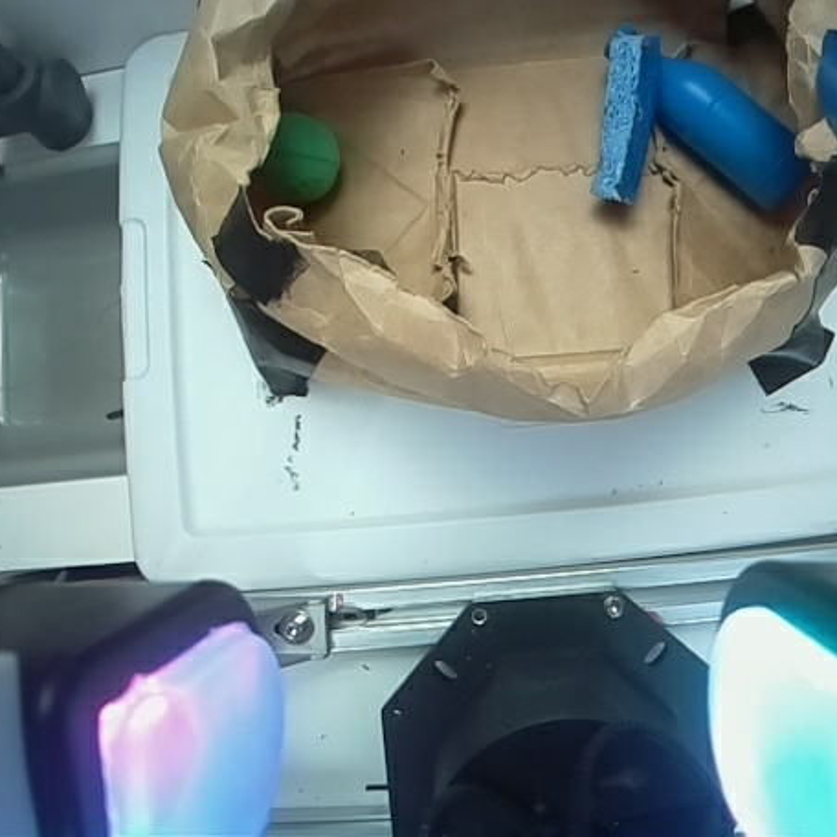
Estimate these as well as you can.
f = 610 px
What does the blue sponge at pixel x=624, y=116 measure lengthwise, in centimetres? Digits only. 7.2
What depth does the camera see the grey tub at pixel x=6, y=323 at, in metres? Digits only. 0.360
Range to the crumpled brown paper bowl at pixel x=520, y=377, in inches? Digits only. 6.3
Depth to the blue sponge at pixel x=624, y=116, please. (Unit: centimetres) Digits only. 25.7
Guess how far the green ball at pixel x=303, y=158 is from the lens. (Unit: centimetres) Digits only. 26.5
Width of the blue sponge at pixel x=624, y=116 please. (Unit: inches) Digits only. 0.9
